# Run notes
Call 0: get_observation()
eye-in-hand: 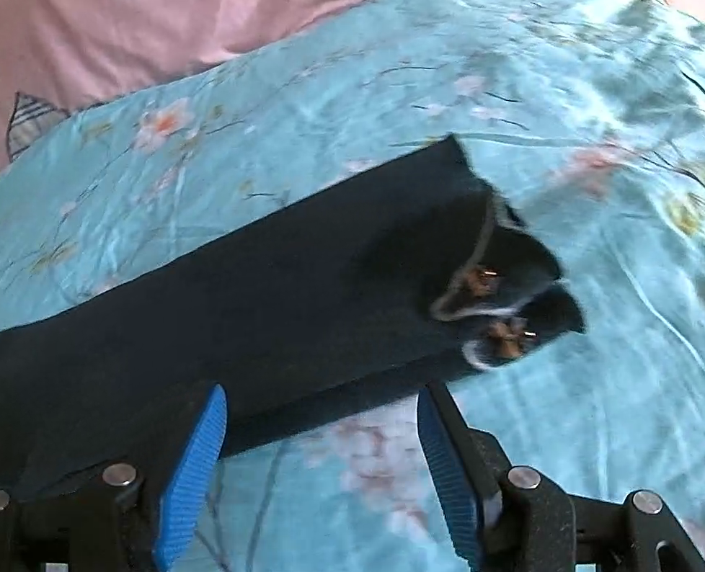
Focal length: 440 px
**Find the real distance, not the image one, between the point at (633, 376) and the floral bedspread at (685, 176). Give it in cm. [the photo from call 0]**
11.2 cm.

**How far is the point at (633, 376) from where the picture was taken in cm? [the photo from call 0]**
13.2 cm.

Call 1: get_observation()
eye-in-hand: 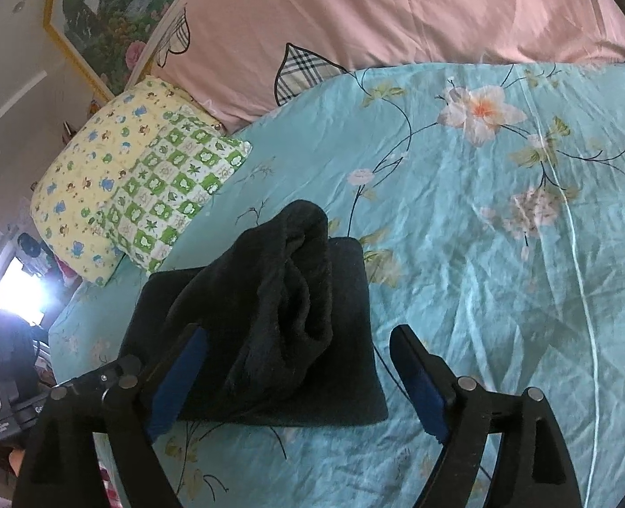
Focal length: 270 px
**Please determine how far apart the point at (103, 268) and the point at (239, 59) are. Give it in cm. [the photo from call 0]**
38.3 cm.

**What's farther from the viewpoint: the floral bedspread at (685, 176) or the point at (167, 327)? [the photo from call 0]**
The point at (167, 327).

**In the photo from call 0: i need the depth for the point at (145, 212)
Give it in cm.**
39.3 cm.

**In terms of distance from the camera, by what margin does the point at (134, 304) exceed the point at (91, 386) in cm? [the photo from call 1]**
29.0 cm.

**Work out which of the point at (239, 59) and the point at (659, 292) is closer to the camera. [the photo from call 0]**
The point at (659, 292).

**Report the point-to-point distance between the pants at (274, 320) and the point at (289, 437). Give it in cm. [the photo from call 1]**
10.2 cm.

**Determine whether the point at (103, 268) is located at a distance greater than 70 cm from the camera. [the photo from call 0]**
No.

